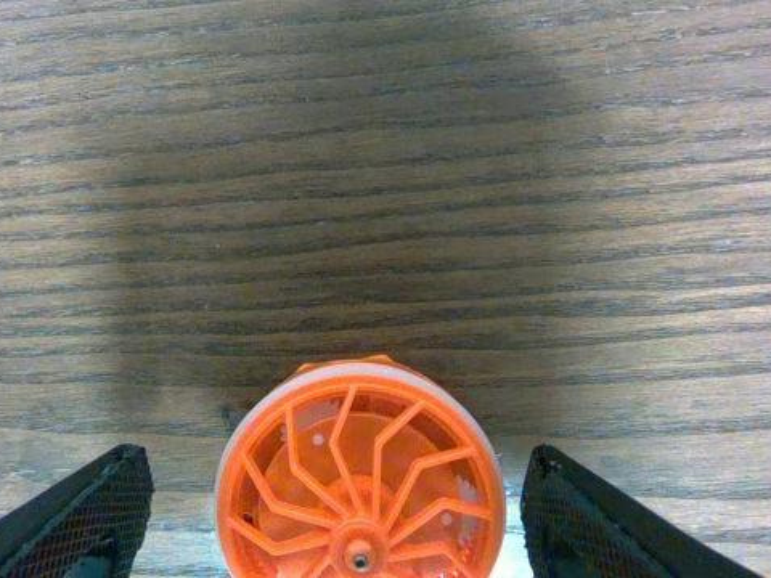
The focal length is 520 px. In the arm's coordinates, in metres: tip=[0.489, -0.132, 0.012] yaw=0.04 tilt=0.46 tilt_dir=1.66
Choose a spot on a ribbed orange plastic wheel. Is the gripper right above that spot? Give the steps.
Ribbed orange plastic wheel: at (362, 466)
Where the gripper would land: (322, 474)
Error right in the picture ≈ 0.007 m
Error up in the picture ≈ 0.004 m
Picture right, in the arm's axes = (cos(yaw), sin(yaw)) = (cos(0.04), sin(0.04)) = (0.999, 0.040)
Picture up, in the arm's axes = (-sin(yaw), cos(yaw)) = (-0.040, 0.999)
Move = error right × picture right + error up × picture up = 0.007 × (0.999, 0.040) + 0.004 × (-0.040, 0.999) = (0.007, 0.004) m
New position = tip + move = (0.489, -0.132) + (0.007, 0.004) = (0.496, -0.128) m
Length of the move = √(0.007² + 0.004²) = 0.008 m
Lined up (within 0.02 m)? 0.008 < 0.02, so yes
